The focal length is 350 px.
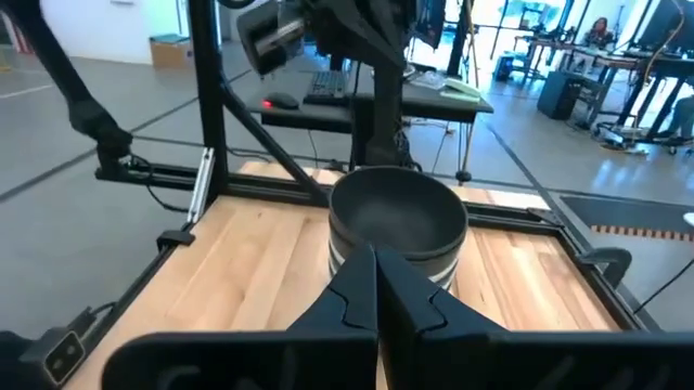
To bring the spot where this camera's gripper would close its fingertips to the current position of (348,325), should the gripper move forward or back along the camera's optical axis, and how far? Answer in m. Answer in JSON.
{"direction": "back", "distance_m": 0.049}

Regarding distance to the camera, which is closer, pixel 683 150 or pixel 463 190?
pixel 463 190

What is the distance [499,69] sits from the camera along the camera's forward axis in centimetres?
559.7

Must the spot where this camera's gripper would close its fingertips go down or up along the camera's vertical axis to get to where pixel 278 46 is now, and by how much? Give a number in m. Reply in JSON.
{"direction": "up", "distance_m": 0.137}

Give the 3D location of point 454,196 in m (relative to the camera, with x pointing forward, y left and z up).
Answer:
(0.400, -0.125, 0.001)

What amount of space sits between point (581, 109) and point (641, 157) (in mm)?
1172

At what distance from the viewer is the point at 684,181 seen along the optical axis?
3.391m

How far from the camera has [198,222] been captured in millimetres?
670

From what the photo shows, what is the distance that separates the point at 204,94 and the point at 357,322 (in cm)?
68.1

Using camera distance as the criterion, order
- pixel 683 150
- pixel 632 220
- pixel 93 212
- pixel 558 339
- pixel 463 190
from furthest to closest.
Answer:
pixel 683 150 > pixel 632 220 > pixel 93 212 > pixel 463 190 > pixel 558 339

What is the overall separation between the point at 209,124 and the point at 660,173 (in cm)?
446.2

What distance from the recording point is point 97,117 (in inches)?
27.16

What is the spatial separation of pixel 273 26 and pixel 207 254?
1.451ft

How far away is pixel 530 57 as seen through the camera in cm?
529.4

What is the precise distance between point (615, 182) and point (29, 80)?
634.8 centimetres

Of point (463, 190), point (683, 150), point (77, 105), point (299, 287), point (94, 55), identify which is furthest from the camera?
point (94, 55)

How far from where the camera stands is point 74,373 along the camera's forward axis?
40.3 cm

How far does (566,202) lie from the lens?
2840 millimetres

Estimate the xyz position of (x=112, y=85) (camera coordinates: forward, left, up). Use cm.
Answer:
(422.6, 282.0, 136.6)

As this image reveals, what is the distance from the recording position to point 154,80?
14.966 ft

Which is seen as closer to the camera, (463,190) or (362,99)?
(463,190)

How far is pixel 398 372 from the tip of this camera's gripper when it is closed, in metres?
0.039

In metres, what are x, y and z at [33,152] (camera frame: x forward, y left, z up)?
(2.677, 2.396, 0.350)

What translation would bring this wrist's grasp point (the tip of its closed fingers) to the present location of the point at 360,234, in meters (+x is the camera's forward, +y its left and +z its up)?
(0.309, -0.008, -0.025)

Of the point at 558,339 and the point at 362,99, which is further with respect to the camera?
the point at 362,99

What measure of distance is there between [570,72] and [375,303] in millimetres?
5775

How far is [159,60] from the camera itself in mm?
4951
